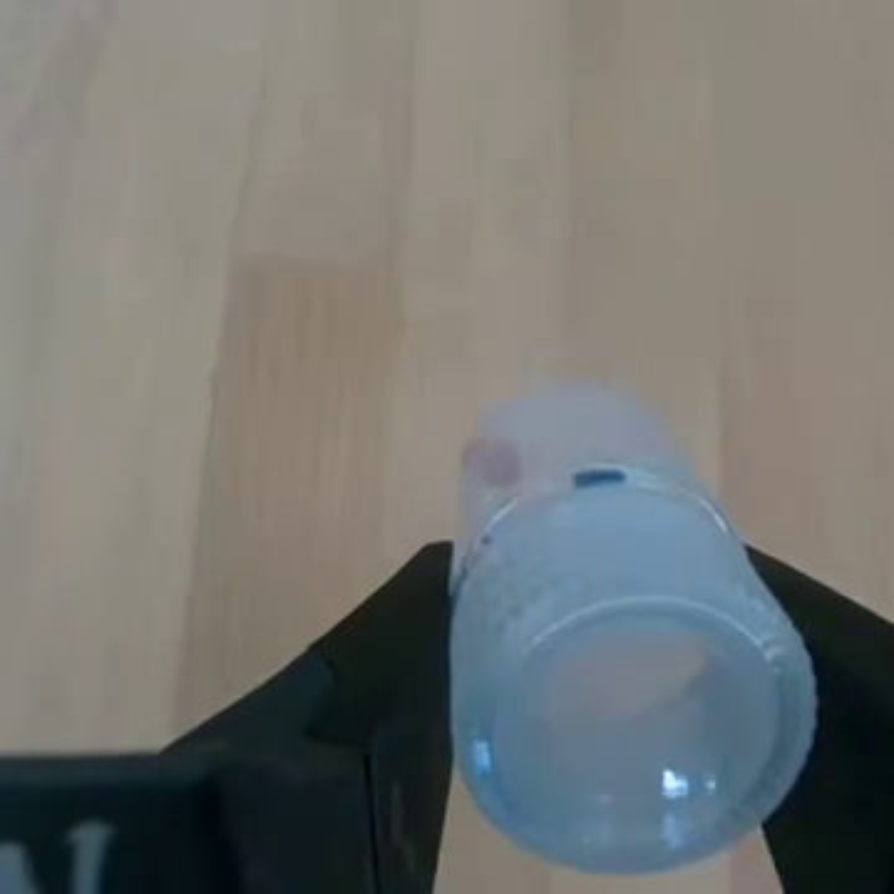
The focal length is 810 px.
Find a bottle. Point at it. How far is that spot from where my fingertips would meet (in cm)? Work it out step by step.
Where the fingertips would meet: at (595, 576), depth ≈ 10.9 cm
Bottle: at (629, 659), depth ≈ 7.1 cm
Ahead = object depth - fingertip depth = 7.1 - 10.9 = -3.8 cm
Right of the fingertips ≈ -0.1 cm
Down from the fingertips ≈ 0.1 cm
Straight-line distance = √(ahead² + right² + down²) = √((-3.8)² + (-0.1)² + 0.1²) = 3.8 cm
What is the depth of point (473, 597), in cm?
7.9
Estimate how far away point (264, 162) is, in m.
0.235
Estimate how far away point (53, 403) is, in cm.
21.2
